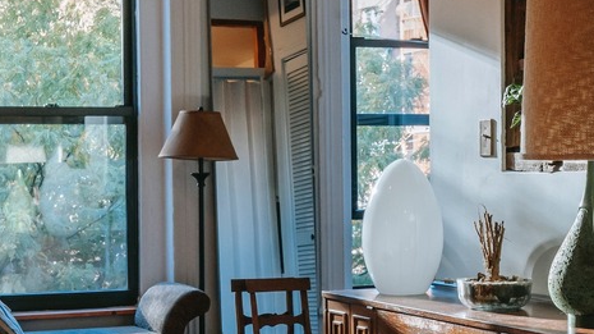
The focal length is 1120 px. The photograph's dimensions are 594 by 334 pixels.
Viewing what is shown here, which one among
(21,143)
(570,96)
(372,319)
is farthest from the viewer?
(21,143)

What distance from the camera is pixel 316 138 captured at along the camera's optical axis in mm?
6765

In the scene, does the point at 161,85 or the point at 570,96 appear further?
the point at 161,85

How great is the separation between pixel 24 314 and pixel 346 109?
226 centimetres

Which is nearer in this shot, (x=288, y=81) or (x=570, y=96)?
(x=570, y=96)

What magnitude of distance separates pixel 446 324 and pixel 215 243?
3.11 metres

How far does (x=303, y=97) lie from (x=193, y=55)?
71 cm

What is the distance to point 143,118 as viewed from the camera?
6630mm

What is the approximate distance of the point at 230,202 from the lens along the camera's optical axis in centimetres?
663

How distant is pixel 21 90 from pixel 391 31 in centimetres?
227

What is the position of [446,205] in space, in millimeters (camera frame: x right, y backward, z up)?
(596, -4484, -153)

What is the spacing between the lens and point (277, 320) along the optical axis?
6295mm

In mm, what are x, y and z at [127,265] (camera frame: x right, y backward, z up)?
(-1009, -6666, -584)

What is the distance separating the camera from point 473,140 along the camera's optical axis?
433 centimetres

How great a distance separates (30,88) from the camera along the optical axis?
21.4 ft

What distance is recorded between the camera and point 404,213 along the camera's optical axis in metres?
4.14

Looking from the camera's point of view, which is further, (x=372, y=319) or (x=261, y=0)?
(x=261, y=0)

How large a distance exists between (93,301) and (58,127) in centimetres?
104

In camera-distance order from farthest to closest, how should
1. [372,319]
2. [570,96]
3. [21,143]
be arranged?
1. [21,143]
2. [372,319]
3. [570,96]

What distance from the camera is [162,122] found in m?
6.66

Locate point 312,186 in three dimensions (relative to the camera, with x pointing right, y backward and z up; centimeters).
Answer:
(9, -674, -11)

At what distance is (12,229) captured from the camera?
6.44 metres

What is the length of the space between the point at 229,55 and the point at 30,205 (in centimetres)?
145
